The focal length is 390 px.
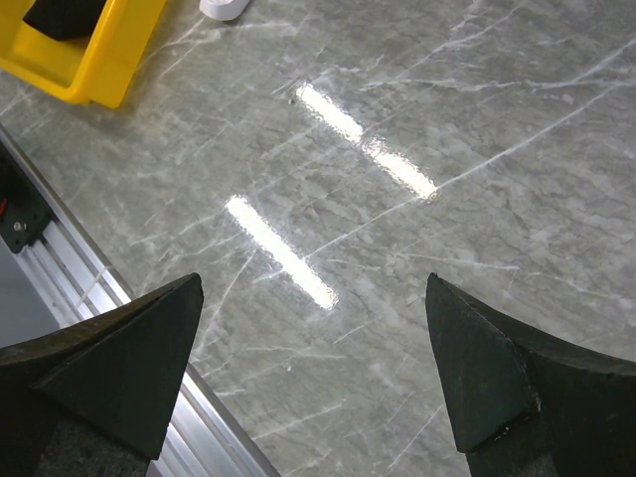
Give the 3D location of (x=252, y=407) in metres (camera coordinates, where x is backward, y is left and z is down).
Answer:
(-0.353, 0.066, 0.156)

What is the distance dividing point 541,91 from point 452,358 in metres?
0.27

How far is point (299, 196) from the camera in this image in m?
0.36

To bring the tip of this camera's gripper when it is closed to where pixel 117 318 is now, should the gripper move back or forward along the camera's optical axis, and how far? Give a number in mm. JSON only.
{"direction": "back", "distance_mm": 51}

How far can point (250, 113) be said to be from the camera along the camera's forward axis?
0.38 m

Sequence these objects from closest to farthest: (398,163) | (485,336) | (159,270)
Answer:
1. (485,336)
2. (398,163)
3. (159,270)

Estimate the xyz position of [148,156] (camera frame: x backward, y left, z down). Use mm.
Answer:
(-419, 191, -86)

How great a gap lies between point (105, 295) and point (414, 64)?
388 millimetres

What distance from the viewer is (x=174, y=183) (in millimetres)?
404

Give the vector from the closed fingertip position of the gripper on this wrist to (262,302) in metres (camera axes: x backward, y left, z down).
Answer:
(-0.210, 0.052, 0.042)

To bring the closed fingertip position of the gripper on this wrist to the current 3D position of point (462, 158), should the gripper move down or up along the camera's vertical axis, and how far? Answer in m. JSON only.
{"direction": "up", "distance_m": 0.081}

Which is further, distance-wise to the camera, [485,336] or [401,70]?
[401,70]

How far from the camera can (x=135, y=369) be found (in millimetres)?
100

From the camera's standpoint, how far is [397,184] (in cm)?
32.9

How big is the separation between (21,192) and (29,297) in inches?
4.96

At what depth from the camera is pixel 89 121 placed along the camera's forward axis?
45.2 cm

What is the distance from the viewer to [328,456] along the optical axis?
0.33m

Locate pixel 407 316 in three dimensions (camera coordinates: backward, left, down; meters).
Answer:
(-0.317, -0.067, 0.065)

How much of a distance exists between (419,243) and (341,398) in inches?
5.74

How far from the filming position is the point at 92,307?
0.42m

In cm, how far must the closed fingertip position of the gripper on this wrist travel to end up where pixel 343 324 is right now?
19.3

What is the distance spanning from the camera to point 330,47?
361mm

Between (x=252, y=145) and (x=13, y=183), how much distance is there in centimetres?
32.2

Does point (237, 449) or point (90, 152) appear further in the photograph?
point (90, 152)

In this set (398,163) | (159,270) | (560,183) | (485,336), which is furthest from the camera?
(159,270)

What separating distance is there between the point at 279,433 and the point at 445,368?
0.27m
